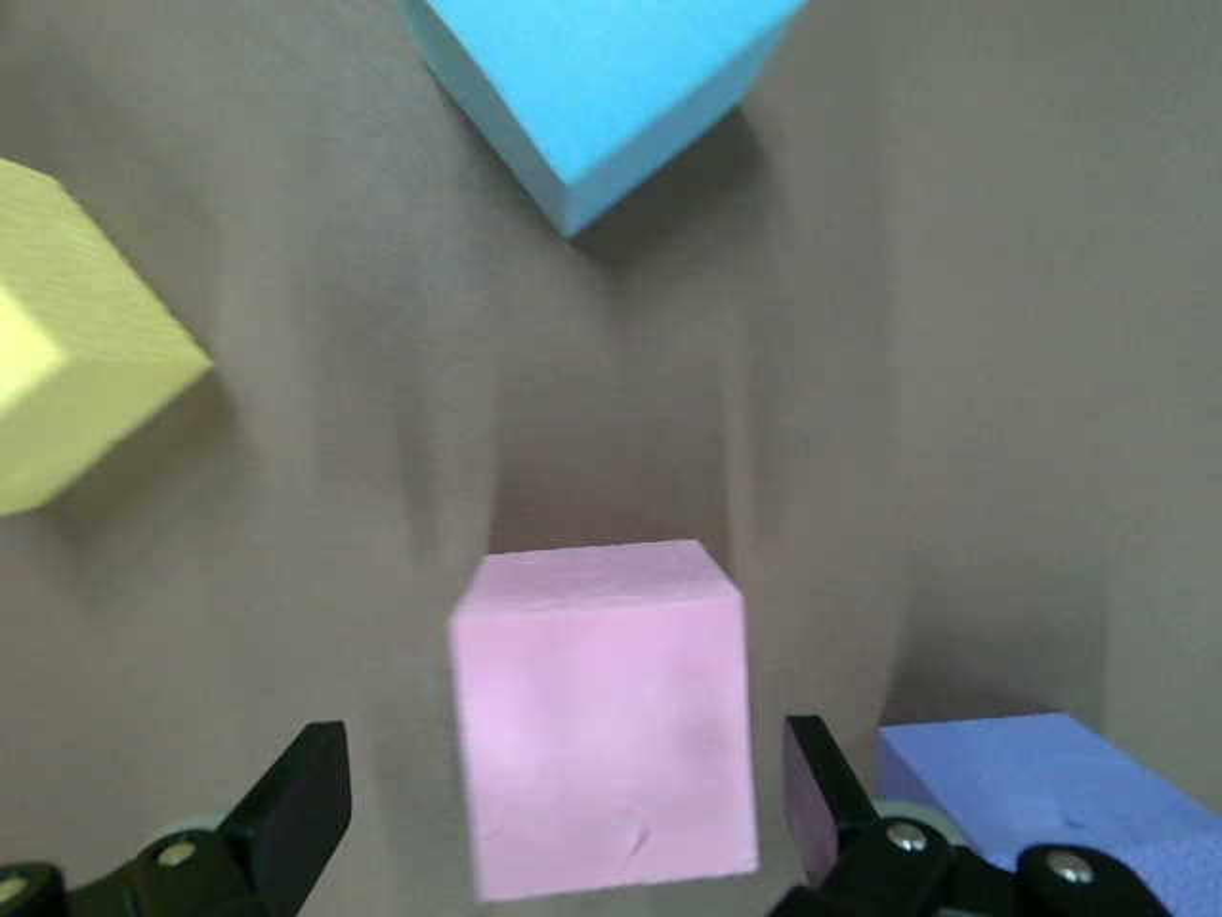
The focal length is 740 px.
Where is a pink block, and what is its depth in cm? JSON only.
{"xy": [600, 658], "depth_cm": 14.9}
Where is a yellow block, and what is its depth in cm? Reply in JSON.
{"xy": [96, 354], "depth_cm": 14.9}
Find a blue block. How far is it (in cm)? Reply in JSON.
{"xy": [587, 90], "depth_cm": 13.8}
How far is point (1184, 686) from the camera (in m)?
0.225
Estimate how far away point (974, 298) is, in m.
0.206
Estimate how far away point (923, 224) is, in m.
0.203
